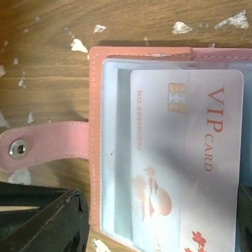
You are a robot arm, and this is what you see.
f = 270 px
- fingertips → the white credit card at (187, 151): 0.02 meters
